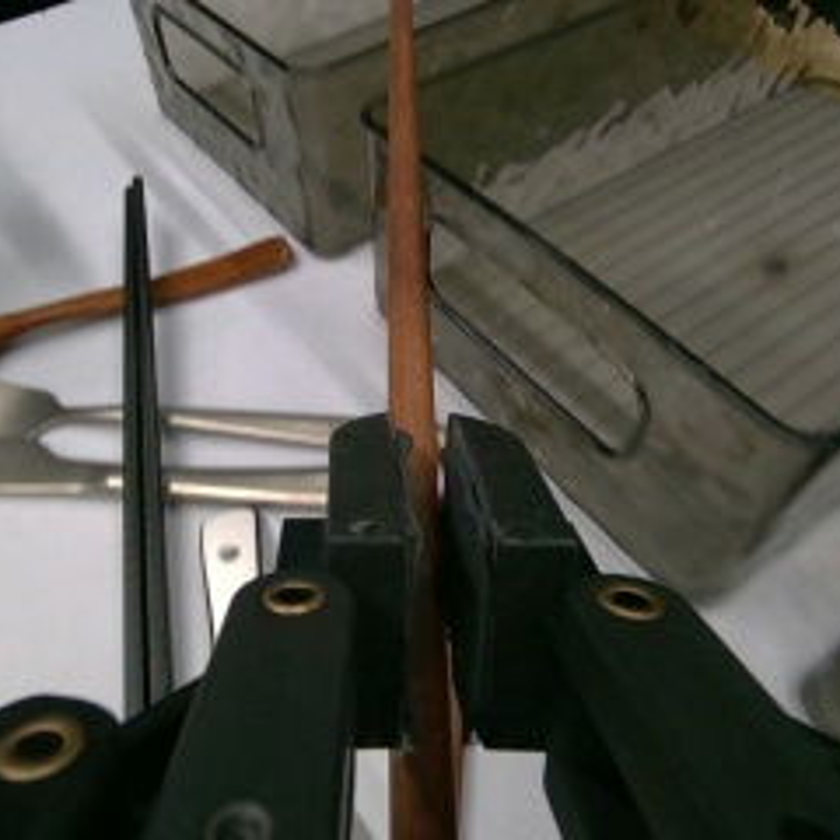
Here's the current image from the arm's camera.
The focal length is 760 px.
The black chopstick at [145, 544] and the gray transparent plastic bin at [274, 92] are 15.2 centimeters apart.
